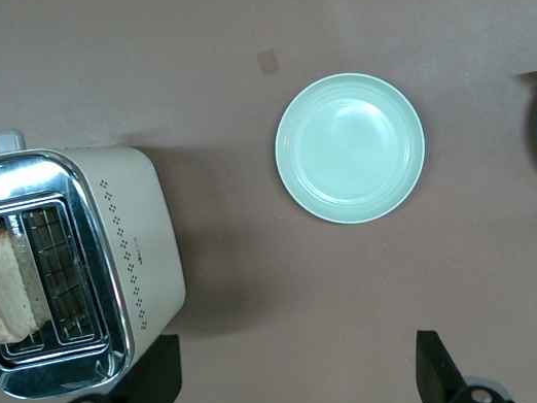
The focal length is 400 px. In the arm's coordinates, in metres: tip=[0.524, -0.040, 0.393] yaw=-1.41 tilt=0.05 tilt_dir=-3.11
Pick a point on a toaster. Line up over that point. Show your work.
Toaster: pixel (86, 206)
Going straight down, the gripper lands at: (321, 195)
Offset right in the image ≈ -0.222 m
Offset up in the image ≈ 0.019 m (as if seen from straight overhead; perspective puts the point's pixel below the landing spot)
Image right, in the arm's axes = (cos(yaw), sin(yaw)) = (cos(-1.41), sin(-1.41)) = (0.160, -0.987)
Image up, in the arm's axes = (-sin(yaw), cos(yaw)) = (0.987, 0.160)
Move = offset right × image right + offset up × image up = -0.222 × (0.160, -0.987) + 0.019 × (0.987, 0.160) = (-0.017, 0.222) m
Target = tip + move = (0.524, -0.040) + (-0.017, 0.222) = (0.507, 0.182) m
Length of the move = √((-0.017)² + 0.222²) = 0.223 m
Lined up already (within 0.02 m)? 0.223 ≥ 0.02, so no
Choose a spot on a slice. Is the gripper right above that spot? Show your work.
Slice: pixel (22, 311)
Going straight down, the gripper lands at: (321, 195)
Offset right in the image ≈ -0.284 m
Offset up in the image ≈ -0.079 m
Image right, in the arm's axes = (cos(yaw), sin(yaw)) = (cos(-1.41), sin(-1.41)) = (0.160, -0.987)
Image up, in the arm's axes = (-sin(yaw), cos(yaw)) = (0.987, 0.160)
Move = offset right × image right + offset up × image up = -0.284 × (0.160, -0.987) + (-0.079) × (0.987, 0.160) = (-0.123, 0.268) m
Target = tip + move = (0.524, -0.040) + (-0.123, 0.268) = (0.401, 0.228) m
Length of the move = √((-0.123)² + 0.268²) = 0.295 m
Lined up (within 0.02 m)? 0.295 ≥ 0.02, so no
